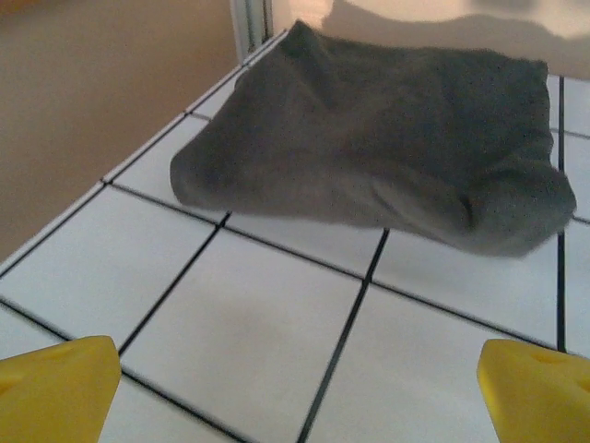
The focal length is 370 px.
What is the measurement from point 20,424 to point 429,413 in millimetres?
155

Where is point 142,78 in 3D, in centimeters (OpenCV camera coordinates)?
(-14.0, -13.4, 33.5)

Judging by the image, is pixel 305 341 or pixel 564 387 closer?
pixel 564 387

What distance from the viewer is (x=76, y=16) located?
272 mm

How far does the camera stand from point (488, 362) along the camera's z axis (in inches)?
3.59

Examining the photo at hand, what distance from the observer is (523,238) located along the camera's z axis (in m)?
0.181

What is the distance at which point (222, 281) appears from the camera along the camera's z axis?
210mm

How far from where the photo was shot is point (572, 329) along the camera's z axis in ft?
0.608

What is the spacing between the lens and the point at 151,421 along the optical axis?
16.3 cm

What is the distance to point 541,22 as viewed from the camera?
34.4cm

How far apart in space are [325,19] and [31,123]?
33.2 centimetres

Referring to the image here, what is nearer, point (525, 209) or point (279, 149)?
point (525, 209)

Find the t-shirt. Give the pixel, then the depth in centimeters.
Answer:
(387, 151), 21.1 centimeters

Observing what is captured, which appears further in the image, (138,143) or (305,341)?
(138,143)

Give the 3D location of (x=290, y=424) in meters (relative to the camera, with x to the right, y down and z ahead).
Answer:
(-0.001, 0.089, 0.161)

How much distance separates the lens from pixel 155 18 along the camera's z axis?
33.5cm

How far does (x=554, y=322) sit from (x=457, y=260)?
2.19 inches

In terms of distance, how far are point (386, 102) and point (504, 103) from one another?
3.59 inches
